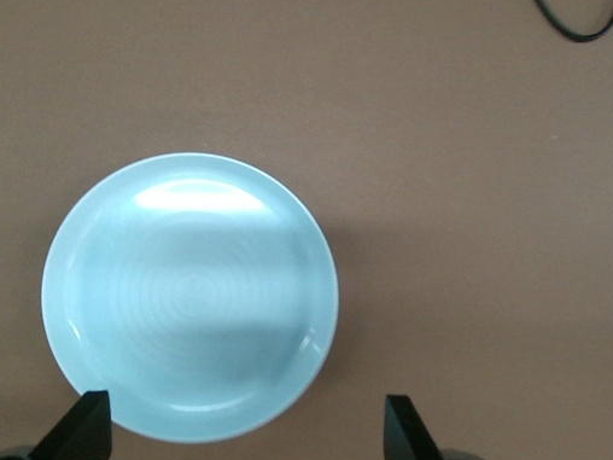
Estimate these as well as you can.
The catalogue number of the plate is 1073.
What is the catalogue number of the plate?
The catalogue number of the plate is 1073.
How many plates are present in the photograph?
There is one plate in the photograph.
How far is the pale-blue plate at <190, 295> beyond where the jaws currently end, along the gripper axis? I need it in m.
0.145 meters
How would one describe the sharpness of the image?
Slightly soft and grainy.
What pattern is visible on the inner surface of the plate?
Faint concentric rings are visible around the centre of the plate.
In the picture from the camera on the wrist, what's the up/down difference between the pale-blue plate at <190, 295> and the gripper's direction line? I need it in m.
up: 0.004 meters
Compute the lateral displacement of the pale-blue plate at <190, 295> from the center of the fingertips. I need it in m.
left: 0.049 meters
